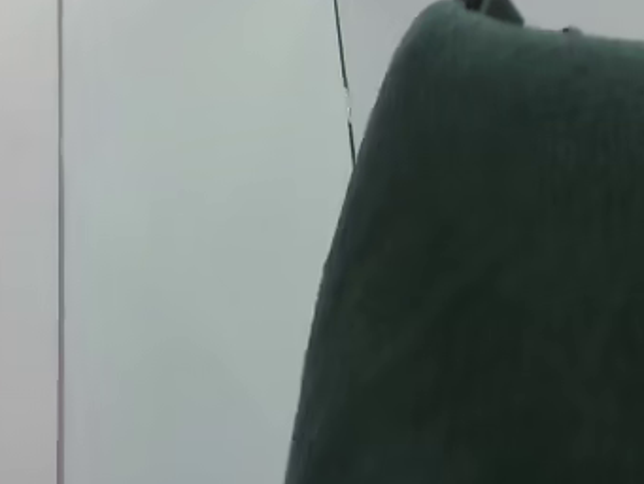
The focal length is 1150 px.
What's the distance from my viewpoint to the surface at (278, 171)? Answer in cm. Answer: ~103.5 cm.
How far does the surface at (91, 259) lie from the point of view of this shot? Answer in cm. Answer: ~74.9 cm.
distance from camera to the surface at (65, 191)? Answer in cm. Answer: ~74.7 cm.
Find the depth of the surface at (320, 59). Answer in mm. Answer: ~1197 mm.
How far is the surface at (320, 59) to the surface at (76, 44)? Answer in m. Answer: ~0.426 m.
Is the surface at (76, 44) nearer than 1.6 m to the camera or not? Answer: Yes.
